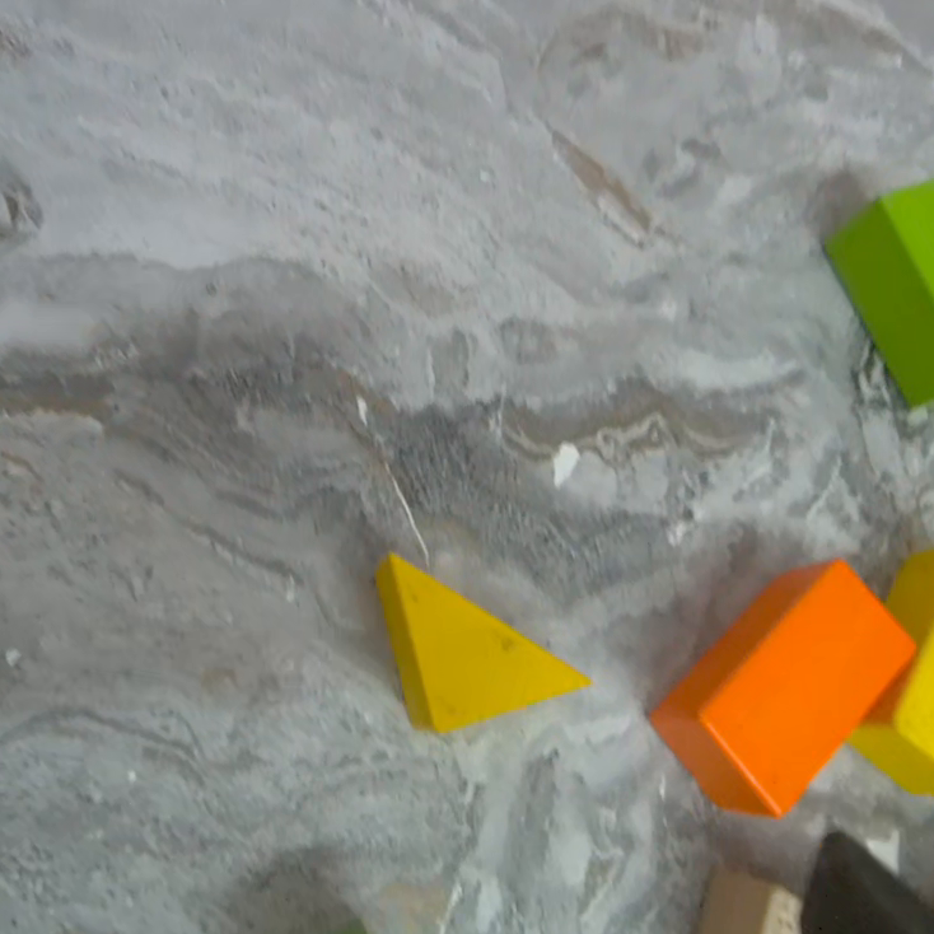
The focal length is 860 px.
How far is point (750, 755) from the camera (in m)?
0.203
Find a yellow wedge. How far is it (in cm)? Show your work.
Pixel: (458, 654)
Edges: (418, 726), (490, 614)
Span in pixels = sqrt((490 - 418)^2 + (726 - 614)^2) = 133 px
Physical span ≈ 3.0 cm
Distance from the camera = focal length * physical span / span in pixels = 860 * 3.0 / 133 = 19.4 cm
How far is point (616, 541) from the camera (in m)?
0.245
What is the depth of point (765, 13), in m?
0.318
